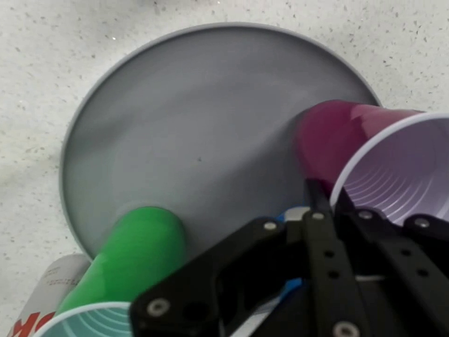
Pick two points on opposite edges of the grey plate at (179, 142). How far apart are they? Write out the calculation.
Real size ≈ 23.7 cm
Opposite edges: (62, 203), (346, 63)
Size in the image = √((346 - 62)² + (203 - 63)²) = 317 px
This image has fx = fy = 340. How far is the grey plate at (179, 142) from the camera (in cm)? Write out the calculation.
Distance from the camera = focal length · real size / size in the image = 340 · 23.7 / 317 = 25.4 cm
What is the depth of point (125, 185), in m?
0.27
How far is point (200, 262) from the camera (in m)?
0.10
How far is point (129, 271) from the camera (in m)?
0.20
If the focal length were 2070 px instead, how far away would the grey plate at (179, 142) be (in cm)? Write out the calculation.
Distance from the camera = focal length · real size / size in the image = 2070 · 23.7 / 317 = 154.8 cm
